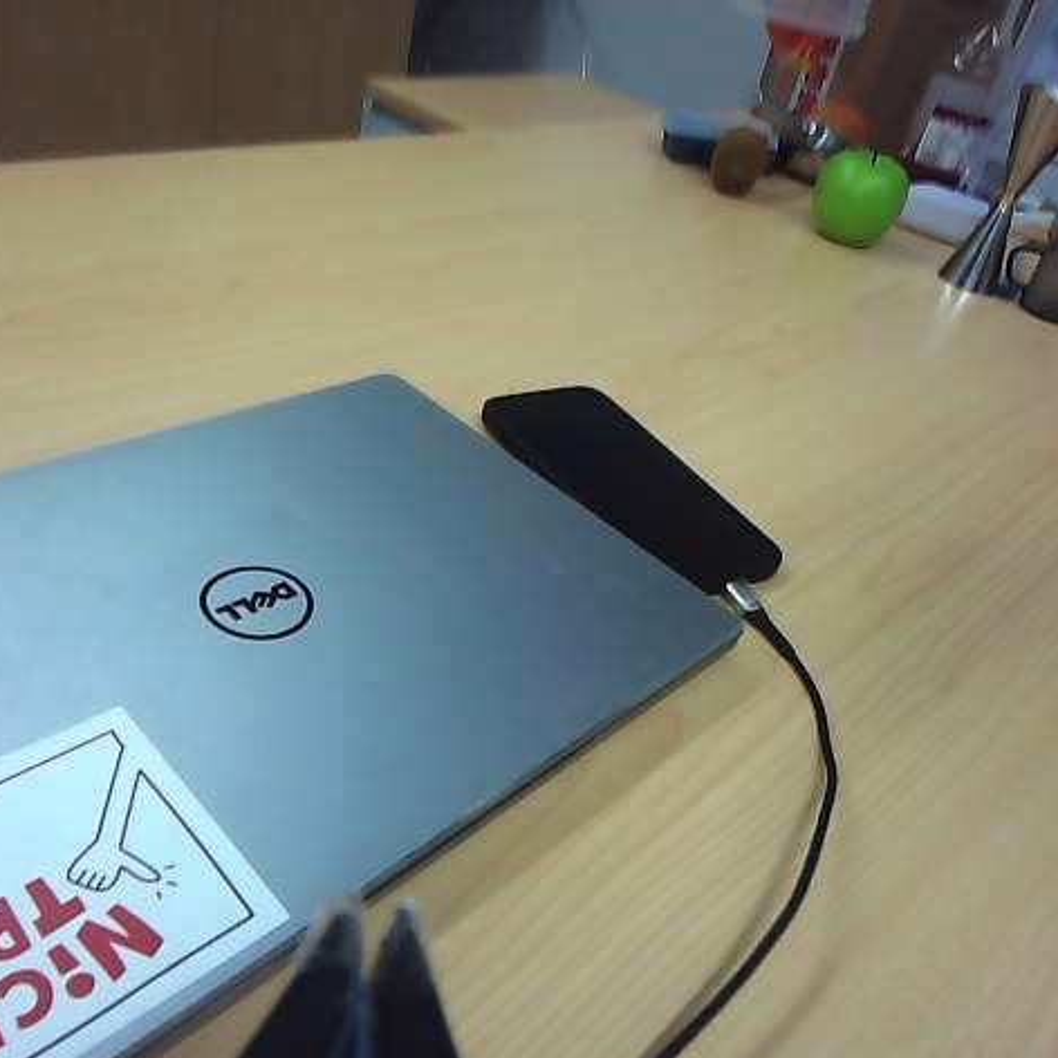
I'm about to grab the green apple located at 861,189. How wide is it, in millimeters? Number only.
76
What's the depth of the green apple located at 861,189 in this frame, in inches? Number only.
35.0
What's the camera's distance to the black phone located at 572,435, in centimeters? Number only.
52.9
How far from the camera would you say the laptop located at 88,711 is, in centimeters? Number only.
31.3
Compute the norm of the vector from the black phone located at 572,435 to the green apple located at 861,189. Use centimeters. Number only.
52.5
